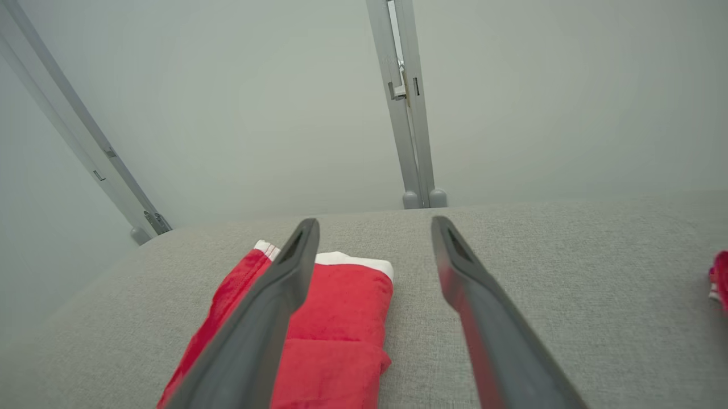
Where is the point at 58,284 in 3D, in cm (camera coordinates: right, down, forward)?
(-85.3, 22.5, 73.8)

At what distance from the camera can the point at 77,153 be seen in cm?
80.9

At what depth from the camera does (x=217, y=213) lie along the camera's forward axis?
3.169 ft

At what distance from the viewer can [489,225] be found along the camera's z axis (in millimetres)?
340

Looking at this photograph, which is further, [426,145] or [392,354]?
[426,145]

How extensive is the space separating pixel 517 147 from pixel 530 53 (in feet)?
0.581

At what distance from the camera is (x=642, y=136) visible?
1.649 feet

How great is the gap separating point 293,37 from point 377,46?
18.2 cm

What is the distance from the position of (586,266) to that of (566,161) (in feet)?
1.334

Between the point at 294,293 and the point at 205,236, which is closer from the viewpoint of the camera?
the point at 294,293

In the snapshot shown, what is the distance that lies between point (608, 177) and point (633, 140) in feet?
0.273

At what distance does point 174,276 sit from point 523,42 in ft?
2.237

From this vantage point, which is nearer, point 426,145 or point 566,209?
point 566,209

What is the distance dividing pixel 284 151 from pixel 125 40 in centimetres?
49.7

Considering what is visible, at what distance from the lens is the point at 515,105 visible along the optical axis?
1.772 ft

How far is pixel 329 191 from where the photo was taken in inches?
30.71

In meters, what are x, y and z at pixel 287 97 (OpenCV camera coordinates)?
(-0.181, -0.251, 0.660)

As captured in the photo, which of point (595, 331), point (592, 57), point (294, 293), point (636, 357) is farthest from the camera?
point (592, 57)

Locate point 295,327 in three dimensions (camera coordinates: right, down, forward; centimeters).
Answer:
(-5.2, 9.4, 21.2)

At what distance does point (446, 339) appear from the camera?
223 mm

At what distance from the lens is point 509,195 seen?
64.2 centimetres

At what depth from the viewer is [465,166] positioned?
63.5 centimetres

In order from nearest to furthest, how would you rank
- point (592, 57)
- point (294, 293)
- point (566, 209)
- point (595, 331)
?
point (294, 293), point (595, 331), point (566, 209), point (592, 57)
